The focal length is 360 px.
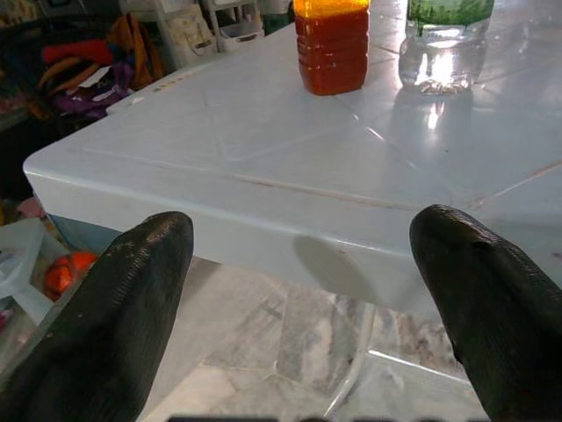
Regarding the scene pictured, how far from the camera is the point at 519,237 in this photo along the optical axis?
0.154 m

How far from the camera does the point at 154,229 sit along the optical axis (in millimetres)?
83

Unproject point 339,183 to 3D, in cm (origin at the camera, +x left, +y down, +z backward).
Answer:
(-3.3, -1.6, -20.5)

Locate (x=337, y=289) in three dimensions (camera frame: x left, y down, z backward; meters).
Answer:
(-0.028, 0.040, -0.183)

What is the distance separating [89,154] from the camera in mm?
277

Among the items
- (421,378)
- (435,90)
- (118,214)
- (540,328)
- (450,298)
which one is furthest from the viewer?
(421,378)

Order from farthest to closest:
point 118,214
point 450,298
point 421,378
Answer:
1. point 421,378
2. point 118,214
3. point 450,298

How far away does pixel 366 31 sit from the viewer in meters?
0.290

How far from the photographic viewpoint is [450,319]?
0.083 m

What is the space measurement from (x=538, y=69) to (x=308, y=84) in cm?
19.6

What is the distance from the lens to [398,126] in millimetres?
253

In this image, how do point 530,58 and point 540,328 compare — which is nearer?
point 540,328

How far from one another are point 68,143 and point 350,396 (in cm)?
79.4

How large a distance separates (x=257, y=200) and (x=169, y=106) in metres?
0.199

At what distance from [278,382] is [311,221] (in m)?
0.802

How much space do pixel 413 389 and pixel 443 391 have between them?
0.219 ft

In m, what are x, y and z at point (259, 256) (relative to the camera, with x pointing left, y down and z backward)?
(0.013, 0.025, -0.196)

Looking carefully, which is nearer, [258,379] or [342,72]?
[342,72]

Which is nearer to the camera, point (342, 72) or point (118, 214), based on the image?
point (118, 214)

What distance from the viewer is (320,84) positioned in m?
0.309

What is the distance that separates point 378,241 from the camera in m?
0.164

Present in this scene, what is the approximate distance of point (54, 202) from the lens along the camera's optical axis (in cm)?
27.0

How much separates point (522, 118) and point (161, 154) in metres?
0.254
